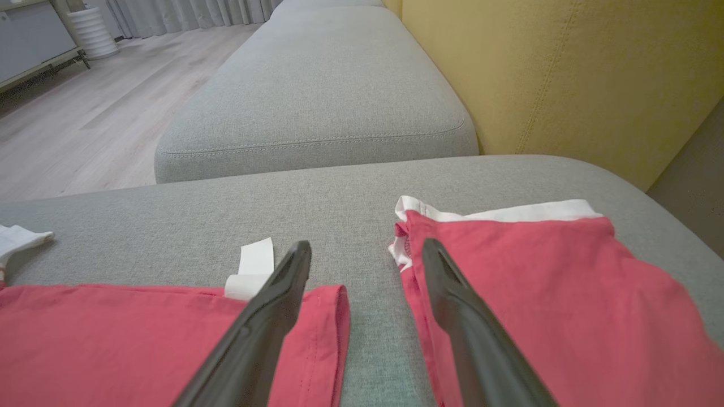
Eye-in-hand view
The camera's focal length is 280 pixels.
What distance separates pixel x=451, y=22 from the camera (centimetres)? Reply in plain English.
About 60.2 centimetres.
whats closer to the camera pixel x=529, y=245 or pixel x=463, y=345
Reply in plain English.
That's pixel x=463, y=345.
In terms of distance to the camera, which is greater: pixel x=349, y=303 or pixel x=67, y=169? Reply in plain English.
Pixel x=67, y=169 lies farther out.
Pixel x=91, y=351 is how far from the camera (centimetres)? Reply in plain English.
Roughly 15.2 centimetres from the viewpoint.
How far into the scene is pixel x=175, y=44, counting from the camera (centimetres)? Reply in plain English.
The camera is 246.3 centimetres from pixel x=175, y=44.
